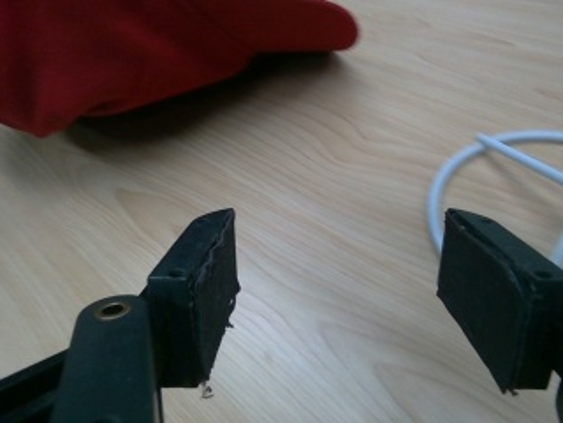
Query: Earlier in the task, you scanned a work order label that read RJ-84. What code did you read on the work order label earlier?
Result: The work order label read RJ-84.
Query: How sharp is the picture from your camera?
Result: The picture is somewhat soft and grainy, with the background slightly blurred.
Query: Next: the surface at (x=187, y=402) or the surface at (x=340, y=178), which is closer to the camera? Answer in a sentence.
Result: The surface at (x=187, y=402) is closer to the camera.
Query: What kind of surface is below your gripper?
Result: A light wood-grain surface
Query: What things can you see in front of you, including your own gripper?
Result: I can see a red fabric item that looks like a cap, a pale cable, and my two dark gripper fingers.
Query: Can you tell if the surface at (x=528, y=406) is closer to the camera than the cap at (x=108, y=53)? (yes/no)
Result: yes
